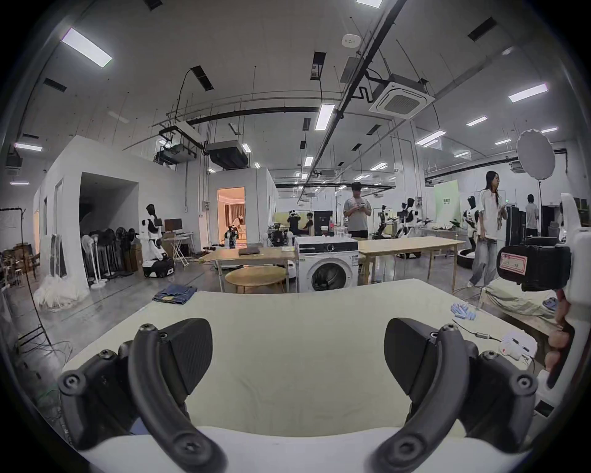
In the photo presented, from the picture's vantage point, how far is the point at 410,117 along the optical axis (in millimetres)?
2668

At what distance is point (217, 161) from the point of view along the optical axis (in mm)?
5169

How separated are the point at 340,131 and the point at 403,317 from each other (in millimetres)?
8584

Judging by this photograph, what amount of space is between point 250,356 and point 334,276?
1.299 m

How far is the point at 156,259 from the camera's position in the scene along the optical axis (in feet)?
9.904

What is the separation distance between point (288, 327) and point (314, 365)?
0.277 meters

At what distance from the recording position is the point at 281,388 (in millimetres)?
399

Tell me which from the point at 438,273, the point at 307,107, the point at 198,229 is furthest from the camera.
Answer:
the point at 198,229

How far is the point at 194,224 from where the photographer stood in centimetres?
551.3

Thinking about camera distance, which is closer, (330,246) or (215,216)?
(330,246)

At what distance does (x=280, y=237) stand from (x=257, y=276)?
44.32 inches

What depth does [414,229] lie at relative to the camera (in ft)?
13.022

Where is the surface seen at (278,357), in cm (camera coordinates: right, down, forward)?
(-6.6, 44.4, 54.7)

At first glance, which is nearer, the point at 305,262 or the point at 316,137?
the point at 305,262

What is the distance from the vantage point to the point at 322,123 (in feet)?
12.072

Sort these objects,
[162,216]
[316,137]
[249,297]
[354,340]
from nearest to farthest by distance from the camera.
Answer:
[354,340] < [249,297] < [162,216] < [316,137]

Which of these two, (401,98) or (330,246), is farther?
(401,98)

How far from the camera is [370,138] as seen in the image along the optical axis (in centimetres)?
757.4

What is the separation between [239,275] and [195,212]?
4694 mm

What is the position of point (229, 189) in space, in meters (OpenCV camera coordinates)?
(-2.607, -1.863, 6.406)

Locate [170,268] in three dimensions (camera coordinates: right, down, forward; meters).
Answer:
(-2.681, 0.662, 3.080)

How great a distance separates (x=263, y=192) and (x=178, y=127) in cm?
384.8

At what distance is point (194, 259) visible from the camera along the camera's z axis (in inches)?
184.27
